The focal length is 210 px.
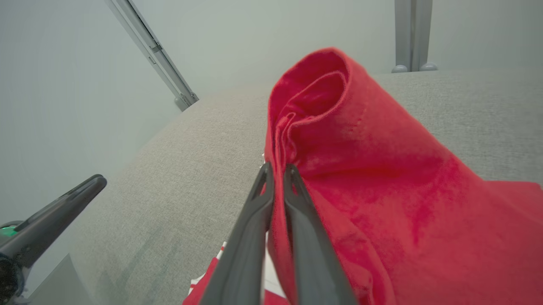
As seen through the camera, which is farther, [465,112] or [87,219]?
[87,219]

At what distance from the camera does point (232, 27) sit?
749mm

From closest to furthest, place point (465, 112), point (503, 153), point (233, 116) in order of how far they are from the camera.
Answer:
1. point (503, 153)
2. point (465, 112)
3. point (233, 116)

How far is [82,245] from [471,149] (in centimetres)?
53.7

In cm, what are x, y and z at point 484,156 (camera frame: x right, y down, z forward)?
(19.1, 0.5, 18.0)

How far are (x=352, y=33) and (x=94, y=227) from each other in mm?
731

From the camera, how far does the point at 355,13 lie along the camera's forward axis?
541 mm

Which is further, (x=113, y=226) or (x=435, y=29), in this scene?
(x=435, y=29)

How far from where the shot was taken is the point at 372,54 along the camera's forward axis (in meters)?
0.59

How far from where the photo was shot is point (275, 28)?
2.222 feet

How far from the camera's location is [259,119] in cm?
37.3

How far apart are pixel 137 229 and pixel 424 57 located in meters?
0.72

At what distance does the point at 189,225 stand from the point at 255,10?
68.1 cm

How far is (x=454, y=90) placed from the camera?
10.20 inches

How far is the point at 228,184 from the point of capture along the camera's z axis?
0.28 metres

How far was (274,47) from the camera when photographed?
72.7 centimetres

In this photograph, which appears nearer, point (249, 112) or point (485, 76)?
point (485, 76)

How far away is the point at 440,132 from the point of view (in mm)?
214

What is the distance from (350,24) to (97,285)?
74.9 cm

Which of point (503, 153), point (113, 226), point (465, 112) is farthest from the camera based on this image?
point (113, 226)

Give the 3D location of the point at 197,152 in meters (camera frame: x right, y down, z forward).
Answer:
(-0.132, 0.003, 0.374)

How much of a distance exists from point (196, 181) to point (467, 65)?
66.4 centimetres

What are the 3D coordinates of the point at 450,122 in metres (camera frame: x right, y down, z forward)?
(0.193, -0.030, 0.221)
